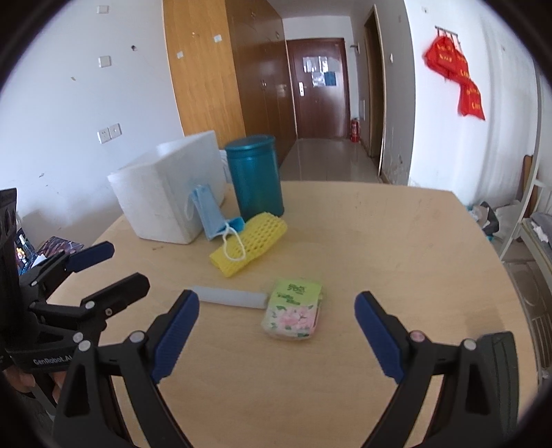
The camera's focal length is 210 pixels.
- Is the width of the tissue pack above 3.4 cm? Write 1 for yes and 0 for no.
- 1
